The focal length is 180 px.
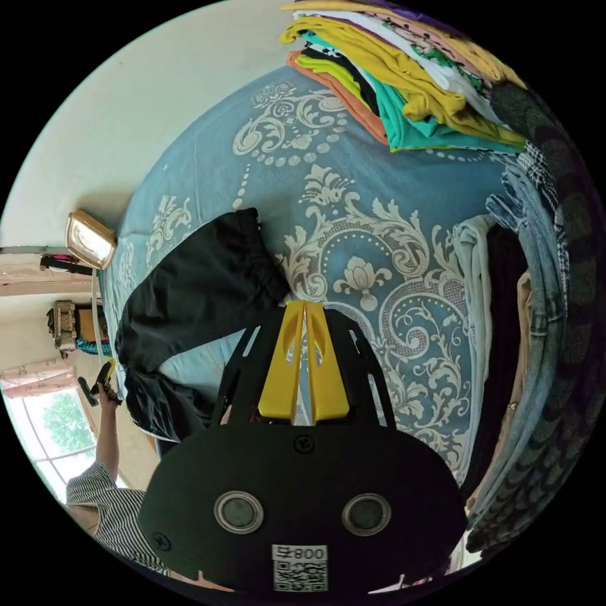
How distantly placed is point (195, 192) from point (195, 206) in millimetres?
37

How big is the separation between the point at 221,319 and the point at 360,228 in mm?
210

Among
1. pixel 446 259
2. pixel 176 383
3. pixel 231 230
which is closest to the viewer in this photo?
pixel 446 259

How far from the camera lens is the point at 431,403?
5.79 inches

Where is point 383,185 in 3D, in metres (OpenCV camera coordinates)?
(0.084, -0.132, 0.152)

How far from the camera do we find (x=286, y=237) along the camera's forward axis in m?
0.195

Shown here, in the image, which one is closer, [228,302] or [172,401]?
[228,302]

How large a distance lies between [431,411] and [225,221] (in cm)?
34.1

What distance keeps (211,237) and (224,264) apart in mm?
46

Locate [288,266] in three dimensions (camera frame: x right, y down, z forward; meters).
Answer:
(-0.020, -0.048, 0.197)

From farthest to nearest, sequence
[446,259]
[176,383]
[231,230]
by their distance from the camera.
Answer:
1. [176,383]
2. [231,230]
3. [446,259]

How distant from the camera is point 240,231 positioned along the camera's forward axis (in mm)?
200

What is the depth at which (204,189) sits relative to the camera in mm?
249

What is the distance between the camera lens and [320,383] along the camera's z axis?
0.070 metres

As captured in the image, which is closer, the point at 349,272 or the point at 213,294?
the point at 349,272

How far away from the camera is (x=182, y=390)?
0.288m

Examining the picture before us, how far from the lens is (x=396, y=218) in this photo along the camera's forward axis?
0.152 metres

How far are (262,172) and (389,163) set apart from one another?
0.557 feet

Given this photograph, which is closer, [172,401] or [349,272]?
[349,272]

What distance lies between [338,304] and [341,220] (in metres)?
0.089

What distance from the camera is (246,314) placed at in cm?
22.0

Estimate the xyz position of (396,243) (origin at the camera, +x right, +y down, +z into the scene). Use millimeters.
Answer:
(90, -64, 155)

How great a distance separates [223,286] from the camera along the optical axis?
224mm
